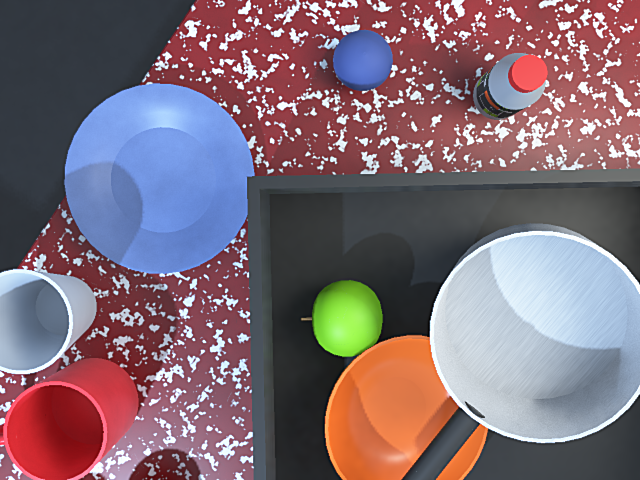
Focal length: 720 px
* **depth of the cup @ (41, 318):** 28.5 inches
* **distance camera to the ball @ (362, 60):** 26.2 inches
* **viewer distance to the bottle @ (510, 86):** 24.7 inches
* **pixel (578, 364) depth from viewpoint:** 25.7 inches
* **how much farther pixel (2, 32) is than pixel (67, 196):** 33.6 inches
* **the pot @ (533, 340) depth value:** 25.9 inches
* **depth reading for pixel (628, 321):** 24.9 inches
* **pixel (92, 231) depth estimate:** 27.8 inches
